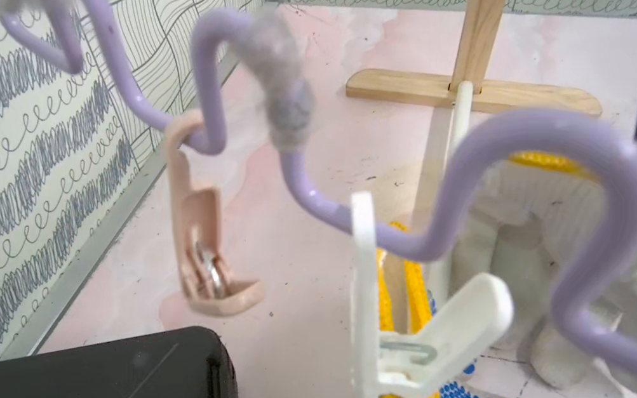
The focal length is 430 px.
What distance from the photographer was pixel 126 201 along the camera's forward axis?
0.384m

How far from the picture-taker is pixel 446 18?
56.4 centimetres

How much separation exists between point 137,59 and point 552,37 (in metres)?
0.442

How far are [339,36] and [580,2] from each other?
323mm

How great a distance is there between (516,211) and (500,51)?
369 millimetres

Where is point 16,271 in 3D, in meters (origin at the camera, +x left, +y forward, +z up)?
(0.221, 0.288, -0.050)

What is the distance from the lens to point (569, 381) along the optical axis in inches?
9.58

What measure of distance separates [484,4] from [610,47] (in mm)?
217

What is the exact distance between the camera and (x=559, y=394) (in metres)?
0.244

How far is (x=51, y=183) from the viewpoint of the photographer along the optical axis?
0.312 meters

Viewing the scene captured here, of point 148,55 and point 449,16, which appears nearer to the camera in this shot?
point 148,55

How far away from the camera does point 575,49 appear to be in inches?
19.63

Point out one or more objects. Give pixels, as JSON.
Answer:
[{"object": "hanger", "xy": [526, 138]}, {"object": "white peg", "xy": [399, 343]}]

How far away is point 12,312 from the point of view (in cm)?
28.8

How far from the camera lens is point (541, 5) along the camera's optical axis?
2.073 ft

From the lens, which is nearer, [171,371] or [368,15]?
[171,371]

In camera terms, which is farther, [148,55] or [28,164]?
[148,55]

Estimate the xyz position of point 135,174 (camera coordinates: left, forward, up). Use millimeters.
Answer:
(182, 411, 22)
